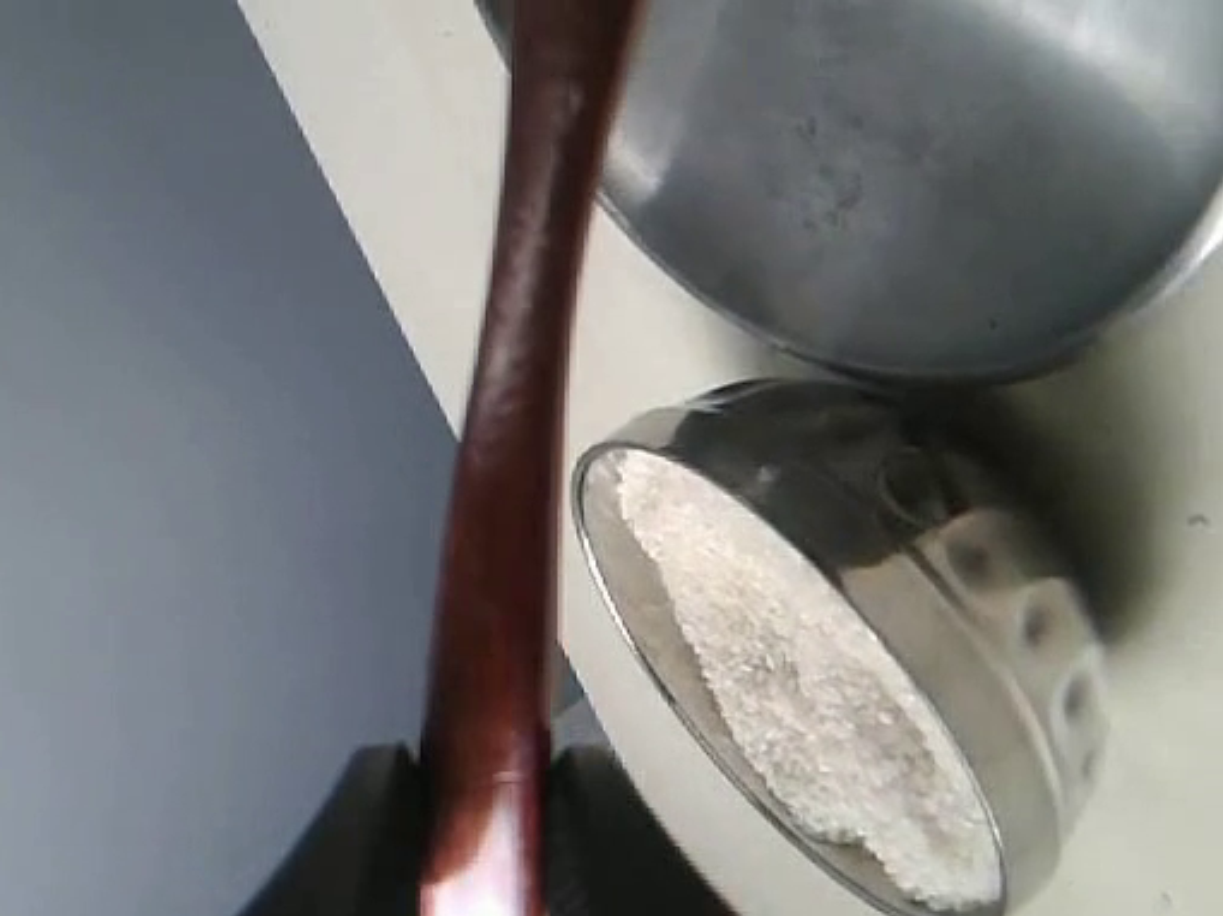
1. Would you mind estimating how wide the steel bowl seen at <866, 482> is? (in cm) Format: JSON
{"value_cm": 11.5}
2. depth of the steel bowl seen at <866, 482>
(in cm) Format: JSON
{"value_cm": 22.9}
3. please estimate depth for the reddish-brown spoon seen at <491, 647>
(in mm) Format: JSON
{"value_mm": 113}
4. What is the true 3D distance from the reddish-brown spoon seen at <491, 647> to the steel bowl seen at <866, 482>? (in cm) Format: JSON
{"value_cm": 13.9}
